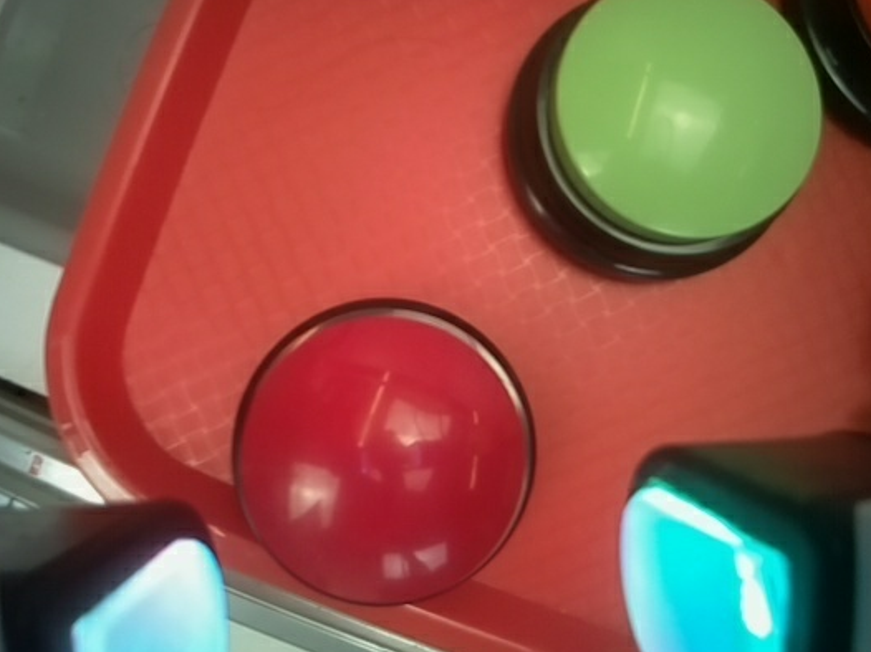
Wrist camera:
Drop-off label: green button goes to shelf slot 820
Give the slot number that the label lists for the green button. The label lists slot 820.
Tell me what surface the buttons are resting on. They are on a red plastic tray with a raised rim.
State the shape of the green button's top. Round and domed
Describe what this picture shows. A close-up from above shows a red and a green dome-topped button with black bases on a red tray, with two blurry gripper fingertips at the bottom of the view.
How far is the red button seen at (383, 452) from where the picture was taken in cm? Round it. Spell it out. Thirteen centimetres
I'm about to grab the red button seen at (383, 452). How wide is it in cm? Round it. Spell it out. Seven centimetres
